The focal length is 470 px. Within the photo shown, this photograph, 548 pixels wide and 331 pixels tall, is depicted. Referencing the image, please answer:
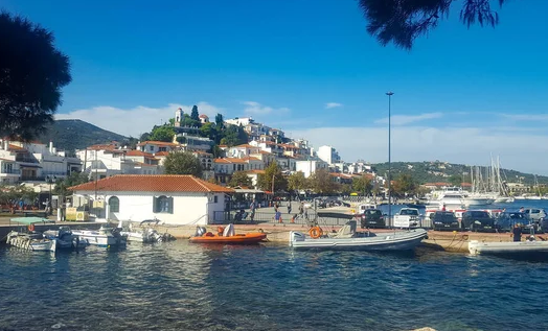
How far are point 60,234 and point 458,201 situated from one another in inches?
2288

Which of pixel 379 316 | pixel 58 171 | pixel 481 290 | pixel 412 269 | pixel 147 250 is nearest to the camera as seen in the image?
pixel 379 316

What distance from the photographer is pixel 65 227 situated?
31.8 metres

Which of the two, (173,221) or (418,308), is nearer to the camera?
(418,308)

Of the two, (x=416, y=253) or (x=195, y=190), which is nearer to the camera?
(x=416, y=253)

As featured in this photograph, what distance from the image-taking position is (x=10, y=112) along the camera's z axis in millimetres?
8331

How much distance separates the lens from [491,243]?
2917 cm

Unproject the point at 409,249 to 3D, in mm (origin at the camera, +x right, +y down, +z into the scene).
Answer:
(8728, 5394, 30383)

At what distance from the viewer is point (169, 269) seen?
76.7ft

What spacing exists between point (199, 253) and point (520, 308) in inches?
708

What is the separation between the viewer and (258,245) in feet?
107

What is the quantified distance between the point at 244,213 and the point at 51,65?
1521 inches

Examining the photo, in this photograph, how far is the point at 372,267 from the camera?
25.3 meters

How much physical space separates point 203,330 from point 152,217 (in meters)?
25.2

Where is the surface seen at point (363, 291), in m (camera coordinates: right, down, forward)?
(3.69, 5.23, 19.48)

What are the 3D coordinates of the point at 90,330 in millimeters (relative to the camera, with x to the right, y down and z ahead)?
(-5192, 4678, 13463)

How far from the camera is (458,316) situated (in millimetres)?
15782

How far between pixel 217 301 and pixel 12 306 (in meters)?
6.86

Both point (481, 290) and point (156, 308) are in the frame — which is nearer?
point (156, 308)

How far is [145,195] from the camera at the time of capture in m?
38.0

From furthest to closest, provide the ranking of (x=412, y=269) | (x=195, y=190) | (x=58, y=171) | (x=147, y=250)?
(x=58, y=171)
(x=195, y=190)
(x=147, y=250)
(x=412, y=269)

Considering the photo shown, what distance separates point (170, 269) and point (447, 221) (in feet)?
69.2

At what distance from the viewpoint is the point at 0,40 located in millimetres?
7570
